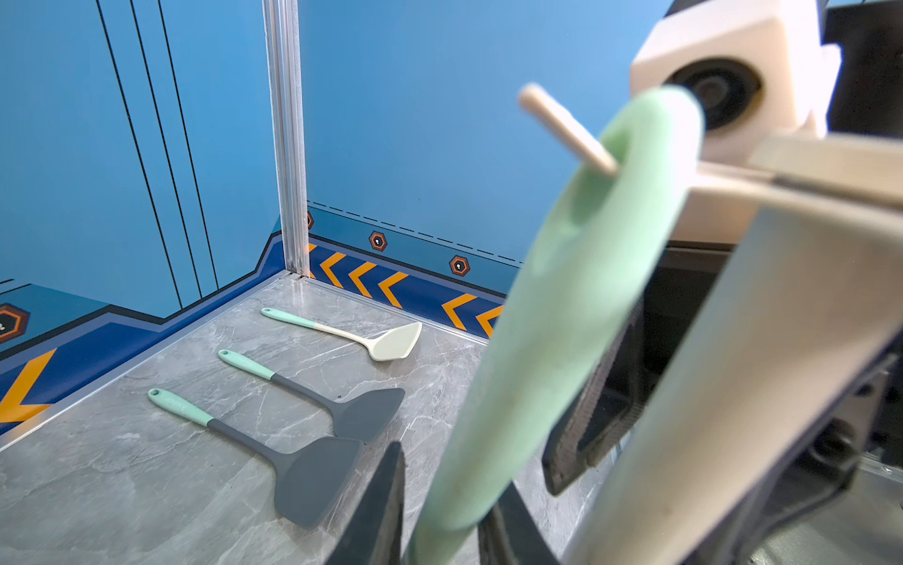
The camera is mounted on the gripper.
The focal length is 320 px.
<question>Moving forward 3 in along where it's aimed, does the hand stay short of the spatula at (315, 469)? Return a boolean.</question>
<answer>True</answer>
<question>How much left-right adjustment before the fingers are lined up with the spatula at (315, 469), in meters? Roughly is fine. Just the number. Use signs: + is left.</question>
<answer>+0.15</answer>
